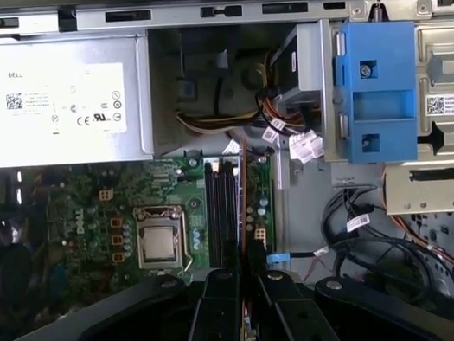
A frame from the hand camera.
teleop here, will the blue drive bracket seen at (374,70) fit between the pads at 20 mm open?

no

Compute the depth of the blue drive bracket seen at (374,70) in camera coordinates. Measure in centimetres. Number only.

20.1

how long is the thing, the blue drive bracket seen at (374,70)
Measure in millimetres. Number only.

81

